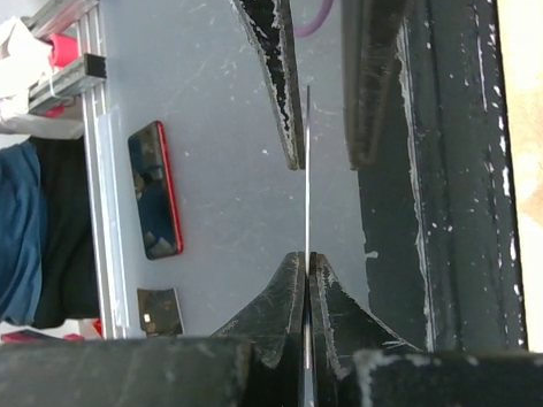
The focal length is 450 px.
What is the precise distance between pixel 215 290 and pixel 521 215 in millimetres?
315

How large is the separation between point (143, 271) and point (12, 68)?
0.426 metres

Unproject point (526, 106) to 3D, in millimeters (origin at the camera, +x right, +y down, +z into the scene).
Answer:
(155, -59, 262)

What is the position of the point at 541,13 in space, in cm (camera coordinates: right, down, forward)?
(16.0, -11.3, 25.3)

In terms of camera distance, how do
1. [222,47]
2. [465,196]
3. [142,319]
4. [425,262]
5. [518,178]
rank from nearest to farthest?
[518,178] → [465,196] → [425,262] → [222,47] → [142,319]

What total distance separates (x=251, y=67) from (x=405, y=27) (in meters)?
0.159

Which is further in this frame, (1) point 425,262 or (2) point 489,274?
(1) point 425,262

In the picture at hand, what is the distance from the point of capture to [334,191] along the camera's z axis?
36.3 cm

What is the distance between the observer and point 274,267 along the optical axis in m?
0.418

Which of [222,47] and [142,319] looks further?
[142,319]

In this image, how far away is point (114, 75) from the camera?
2.013ft

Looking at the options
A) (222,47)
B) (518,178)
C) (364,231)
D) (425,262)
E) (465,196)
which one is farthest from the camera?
(222,47)

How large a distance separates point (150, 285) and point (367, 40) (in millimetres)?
525

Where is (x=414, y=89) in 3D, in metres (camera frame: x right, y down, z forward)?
(0.101, -0.081, 0.311)

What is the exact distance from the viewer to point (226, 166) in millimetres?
459

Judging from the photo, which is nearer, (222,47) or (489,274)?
(489,274)

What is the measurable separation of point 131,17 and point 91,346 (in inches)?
24.01

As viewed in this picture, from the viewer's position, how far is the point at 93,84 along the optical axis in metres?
0.650

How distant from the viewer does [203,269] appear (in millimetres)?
497

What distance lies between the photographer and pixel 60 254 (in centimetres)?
90.6

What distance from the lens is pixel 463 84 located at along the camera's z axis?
0.286 metres

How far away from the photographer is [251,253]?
43.9cm

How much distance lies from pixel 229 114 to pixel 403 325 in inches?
10.15
